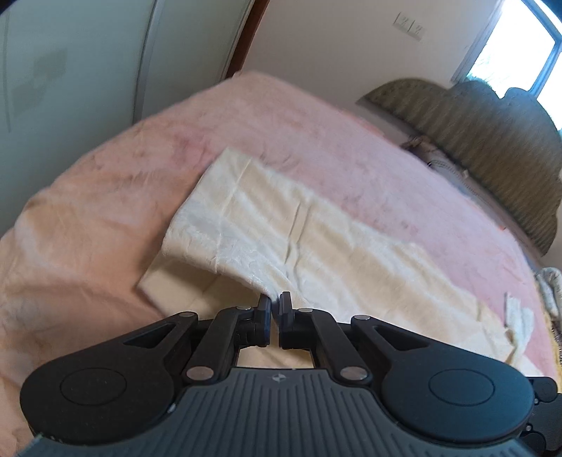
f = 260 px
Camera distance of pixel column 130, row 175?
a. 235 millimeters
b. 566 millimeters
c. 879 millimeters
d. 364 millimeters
a
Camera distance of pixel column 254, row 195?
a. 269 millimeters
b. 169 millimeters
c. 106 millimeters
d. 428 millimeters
a
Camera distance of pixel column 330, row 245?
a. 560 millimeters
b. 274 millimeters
b
